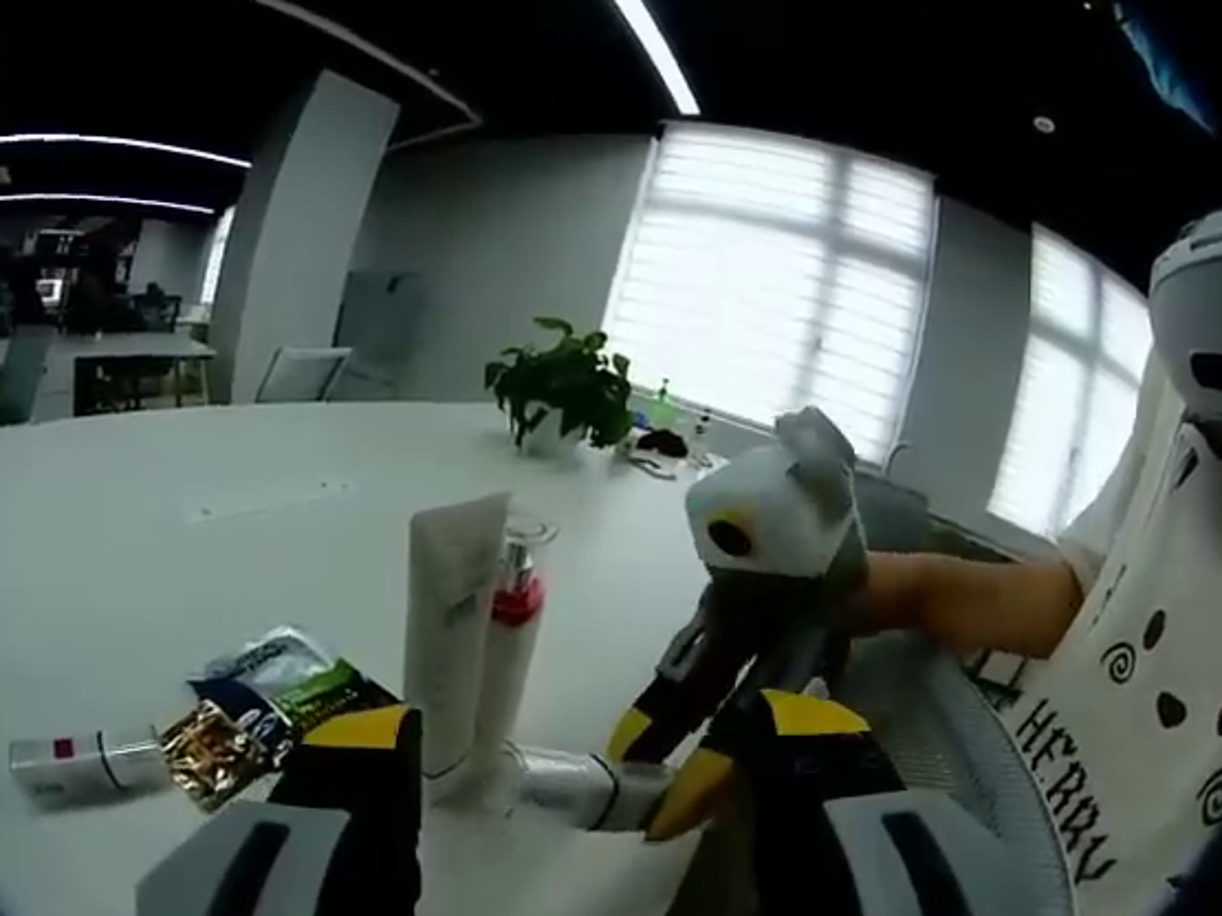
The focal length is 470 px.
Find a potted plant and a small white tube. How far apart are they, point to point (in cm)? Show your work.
Potted plant: pixel (564, 395), depth ≈ 105.2 cm
Small white tube: pixel (456, 542), depth ≈ 17.8 cm
Gap in the image plane ≈ 23.2 cm
Depth gap = 105.2 − 17.8 = 87.4 cm
Straight-line distance = √(gap in the image plane² + depth gap²) = √(23.2² + 87.4²) = 90.4 cm
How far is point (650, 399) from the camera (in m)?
1.926
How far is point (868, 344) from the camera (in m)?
2.030
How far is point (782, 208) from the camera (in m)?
2.082
